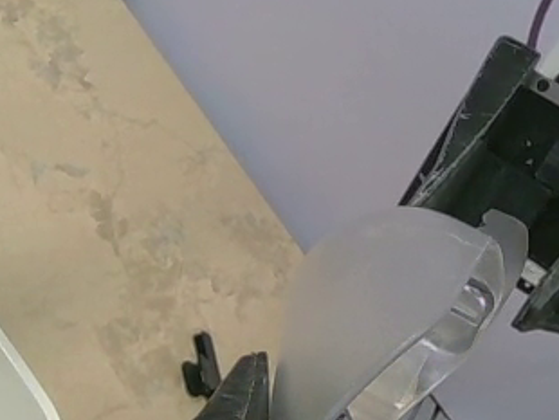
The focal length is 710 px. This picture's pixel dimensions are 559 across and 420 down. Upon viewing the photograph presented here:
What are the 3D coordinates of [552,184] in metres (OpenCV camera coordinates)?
(0.123, -0.011, 0.310)

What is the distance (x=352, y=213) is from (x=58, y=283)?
449 mm

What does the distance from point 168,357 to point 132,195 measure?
187 mm

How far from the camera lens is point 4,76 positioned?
71.1 cm

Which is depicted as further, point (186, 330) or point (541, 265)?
point (186, 330)

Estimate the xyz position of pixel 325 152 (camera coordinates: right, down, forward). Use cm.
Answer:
(6.2, -7.6, 94.3)

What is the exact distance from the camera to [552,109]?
31.1 cm

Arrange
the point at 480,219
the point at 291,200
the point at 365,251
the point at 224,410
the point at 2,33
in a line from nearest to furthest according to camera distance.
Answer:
1. the point at 224,410
2. the point at 365,251
3. the point at 480,219
4. the point at 2,33
5. the point at 291,200

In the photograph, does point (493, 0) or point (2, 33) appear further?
point (493, 0)

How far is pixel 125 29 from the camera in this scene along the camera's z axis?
931 mm

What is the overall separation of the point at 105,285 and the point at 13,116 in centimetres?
18.7

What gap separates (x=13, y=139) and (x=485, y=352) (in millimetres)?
637

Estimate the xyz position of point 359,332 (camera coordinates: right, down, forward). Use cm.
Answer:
(1.5, 2.3, 12.9)

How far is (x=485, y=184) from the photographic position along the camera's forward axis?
12.64 inches

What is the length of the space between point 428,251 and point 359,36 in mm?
782

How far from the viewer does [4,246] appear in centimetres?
58.9

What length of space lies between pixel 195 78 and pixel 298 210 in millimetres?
233

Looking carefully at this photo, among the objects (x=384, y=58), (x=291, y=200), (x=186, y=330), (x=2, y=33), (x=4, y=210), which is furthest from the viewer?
(x=291, y=200)

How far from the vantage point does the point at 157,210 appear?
76.5 cm

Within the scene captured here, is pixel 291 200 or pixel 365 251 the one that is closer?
pixel 365 251

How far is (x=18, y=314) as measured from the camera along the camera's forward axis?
56.1cm

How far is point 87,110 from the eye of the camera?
0.773 metres

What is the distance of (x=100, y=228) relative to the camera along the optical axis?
2.242 feet
